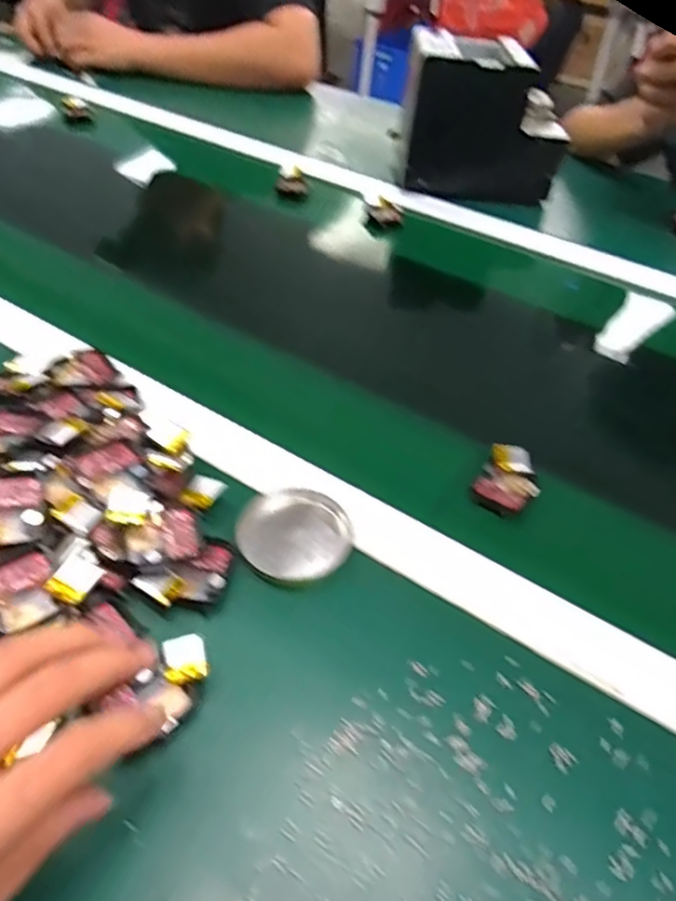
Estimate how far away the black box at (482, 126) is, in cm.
75.7
